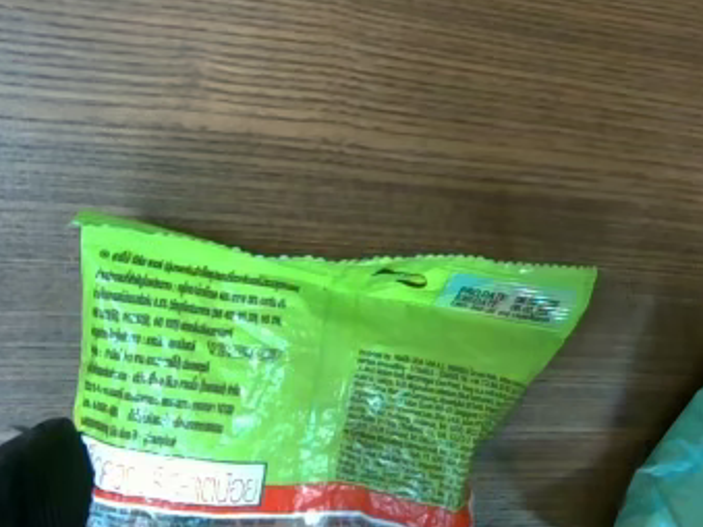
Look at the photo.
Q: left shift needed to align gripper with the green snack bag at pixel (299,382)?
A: Yep.
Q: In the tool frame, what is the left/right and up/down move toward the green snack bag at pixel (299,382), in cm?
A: 3.4 cm to the left / 4.6 cm down.
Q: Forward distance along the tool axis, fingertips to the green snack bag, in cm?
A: 7.1 cm.
